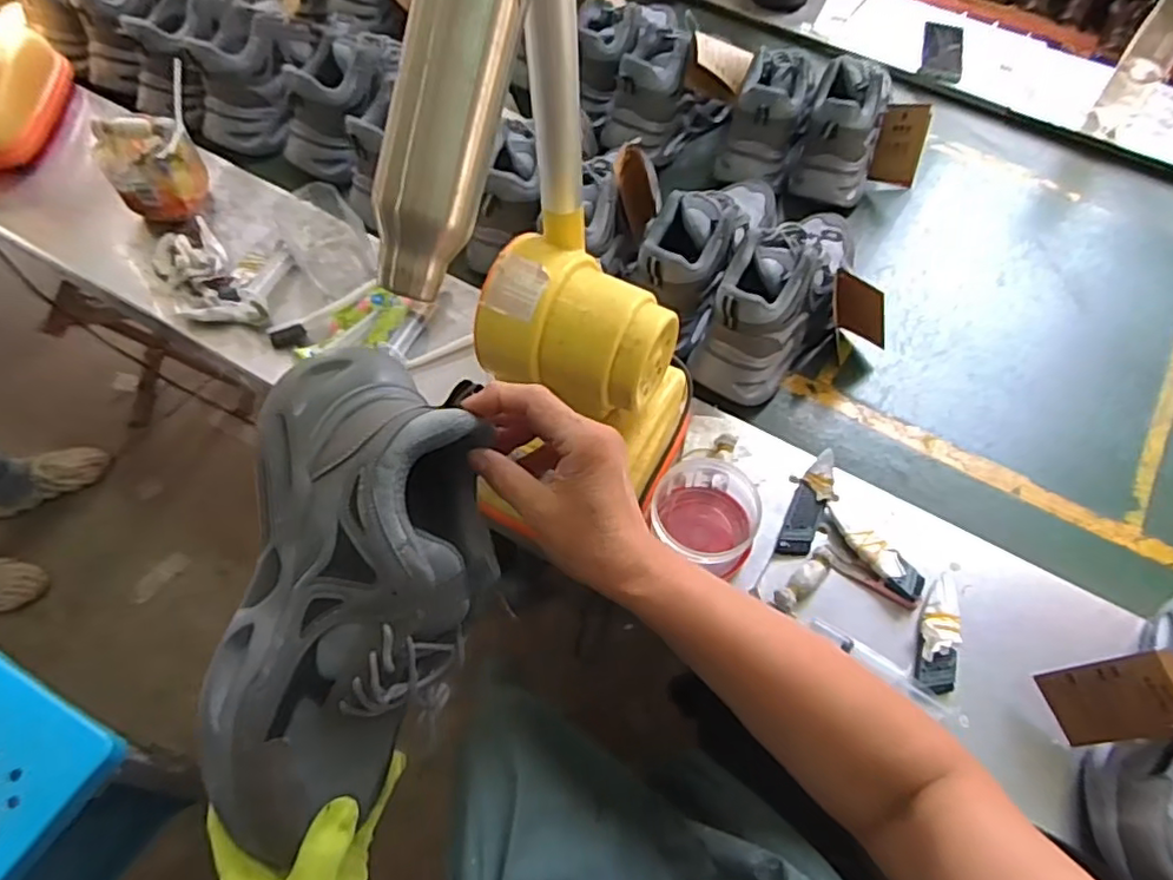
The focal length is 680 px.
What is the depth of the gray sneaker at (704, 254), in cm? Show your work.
Opposite edges: (776, 203), (677, 347)
Actual size across the line of sight ≈ 21.3 cm
Size in pixels = sqrt((776 - 677)^2 + (347 - 203)^2) = 175 px
Depth = focal length * actual size / size in pixels = 680 * 21.3 / 175 = 82.8 cm
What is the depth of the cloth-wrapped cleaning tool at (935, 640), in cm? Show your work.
Opposite edges: (946, 570), (935, 696)
Actual size across the line of sight ≈ 11.8 cm
Size in pixels = sqrt((946 - 935)^2 + (696 - 570)^2) = 126 px
Depth = focal length * actual size / size in pixels = 680 * 11.8 / 126 = 63.7 cm
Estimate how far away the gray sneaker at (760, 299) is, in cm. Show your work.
Opposite edges: (831, 213), (734, 406)
Actual size across the line of sight ≈ 25.4 cm
Size in pixels = sqrt((831 - 734)^2 + (406 - 213)^2) = 216 px
Depth = focal length * actual size / size in pixels = 680 * 25.4 / 216 = 80.0 cm
